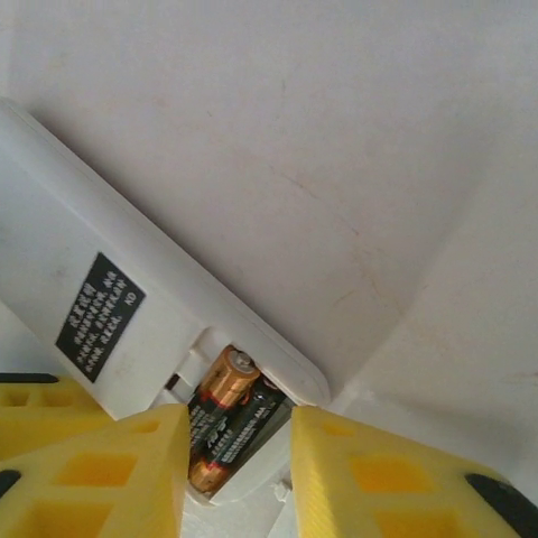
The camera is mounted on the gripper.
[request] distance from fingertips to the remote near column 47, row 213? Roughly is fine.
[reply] around 8 cm
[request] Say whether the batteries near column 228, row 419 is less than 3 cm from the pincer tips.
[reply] yep
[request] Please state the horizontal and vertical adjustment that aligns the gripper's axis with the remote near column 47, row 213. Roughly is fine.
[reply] left: 5 cm; up: 3 cm
